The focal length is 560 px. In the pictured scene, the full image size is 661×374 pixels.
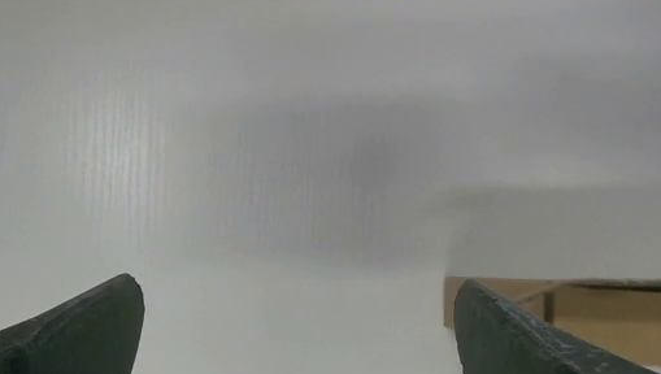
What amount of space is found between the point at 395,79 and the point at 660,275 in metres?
0.216

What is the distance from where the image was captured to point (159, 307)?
12.85 inches

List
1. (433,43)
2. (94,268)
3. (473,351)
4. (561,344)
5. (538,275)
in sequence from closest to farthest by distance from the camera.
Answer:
(561,344) < (473,351) < (94,268) < (538,275) < (433,43)

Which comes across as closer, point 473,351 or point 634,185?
point 473,351

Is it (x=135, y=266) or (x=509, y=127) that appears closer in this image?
(x=135, y=266)

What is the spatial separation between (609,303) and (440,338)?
13.2cm

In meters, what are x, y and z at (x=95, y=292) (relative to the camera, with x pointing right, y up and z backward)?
(-0.052, -0.023, -0.122)

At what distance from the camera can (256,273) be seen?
1.107 feet

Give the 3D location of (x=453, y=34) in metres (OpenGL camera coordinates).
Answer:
(0.085, 0.105, -0.394)

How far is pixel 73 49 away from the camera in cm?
36.2

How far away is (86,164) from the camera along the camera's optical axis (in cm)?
34.3

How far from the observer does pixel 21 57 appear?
35.7cm

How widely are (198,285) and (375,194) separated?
4.88 inches

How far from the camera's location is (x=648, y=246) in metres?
0.370

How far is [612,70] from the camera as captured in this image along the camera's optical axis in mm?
401

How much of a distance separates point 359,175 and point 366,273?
0.062 meters

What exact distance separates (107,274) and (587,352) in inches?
11.59

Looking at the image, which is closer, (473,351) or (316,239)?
(473,351)

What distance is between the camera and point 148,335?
1.055ft

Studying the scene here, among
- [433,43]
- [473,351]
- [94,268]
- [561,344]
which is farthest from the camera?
[433,43]

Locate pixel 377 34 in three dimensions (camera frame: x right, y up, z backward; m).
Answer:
(0.032, 0.103, -0.388)

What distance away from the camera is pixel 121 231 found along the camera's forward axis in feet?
1.100

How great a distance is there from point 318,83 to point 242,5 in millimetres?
75
